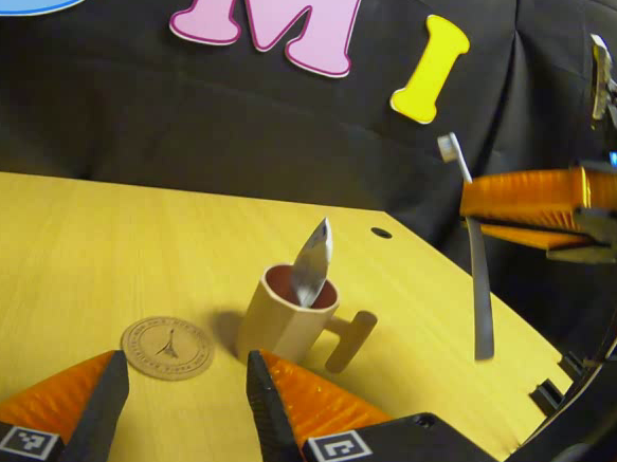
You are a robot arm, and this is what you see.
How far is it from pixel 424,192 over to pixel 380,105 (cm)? 35.5
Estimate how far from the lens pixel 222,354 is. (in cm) 31.2
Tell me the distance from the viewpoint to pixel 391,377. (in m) 0.360
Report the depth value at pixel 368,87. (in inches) 25.5
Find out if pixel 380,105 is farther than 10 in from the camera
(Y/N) Y
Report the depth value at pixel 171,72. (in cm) 46.3
